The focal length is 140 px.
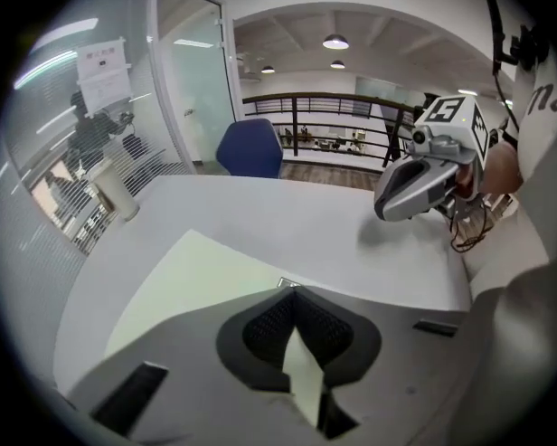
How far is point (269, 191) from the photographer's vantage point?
297 millimetres

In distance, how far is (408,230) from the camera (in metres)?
0.187

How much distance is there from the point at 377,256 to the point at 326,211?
115 mm

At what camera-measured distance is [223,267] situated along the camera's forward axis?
5.17 inches

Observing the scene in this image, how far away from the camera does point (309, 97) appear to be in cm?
125.6

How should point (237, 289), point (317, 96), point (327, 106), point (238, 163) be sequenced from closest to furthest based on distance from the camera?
point (237, 289)
point (238, 163)
point (317, 96)
point (327, 106)

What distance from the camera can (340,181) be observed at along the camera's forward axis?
62.30 inches

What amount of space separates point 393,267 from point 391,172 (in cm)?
13.5

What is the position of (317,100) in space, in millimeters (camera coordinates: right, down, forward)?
(585, -1908, 1629)

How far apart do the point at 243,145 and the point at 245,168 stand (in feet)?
0.479

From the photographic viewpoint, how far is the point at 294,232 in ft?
0.714

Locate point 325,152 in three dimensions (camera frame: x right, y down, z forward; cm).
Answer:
(75.3, -116.0, 199.7)

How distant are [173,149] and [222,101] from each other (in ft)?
2.897

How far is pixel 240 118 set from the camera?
1482 mm

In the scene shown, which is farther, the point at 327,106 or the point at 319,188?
the point at 327,106

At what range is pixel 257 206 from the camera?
0.880ft

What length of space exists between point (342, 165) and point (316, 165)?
14.73 inches

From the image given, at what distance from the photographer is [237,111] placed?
4.622 ft

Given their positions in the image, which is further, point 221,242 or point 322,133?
point 322,133

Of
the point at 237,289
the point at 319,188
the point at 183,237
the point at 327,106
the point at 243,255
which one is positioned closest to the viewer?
the point at 237,289

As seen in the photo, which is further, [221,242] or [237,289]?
[221,242]

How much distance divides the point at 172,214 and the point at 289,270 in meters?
0.303

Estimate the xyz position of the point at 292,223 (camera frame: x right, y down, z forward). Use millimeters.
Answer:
(24, 2, 230)
